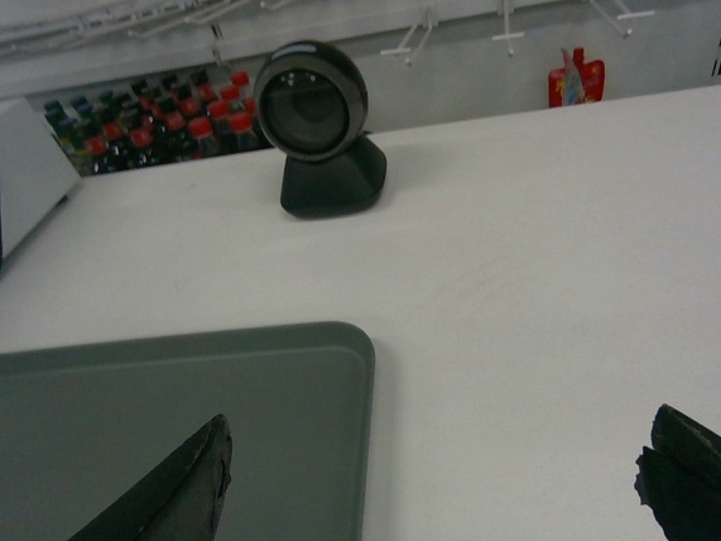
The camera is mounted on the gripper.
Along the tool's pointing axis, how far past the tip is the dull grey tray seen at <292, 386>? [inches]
About 6.7 inches.
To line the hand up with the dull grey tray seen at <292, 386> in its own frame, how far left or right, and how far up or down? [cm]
Move 7.1 centimetres to the left and 12.5 centimetres down.
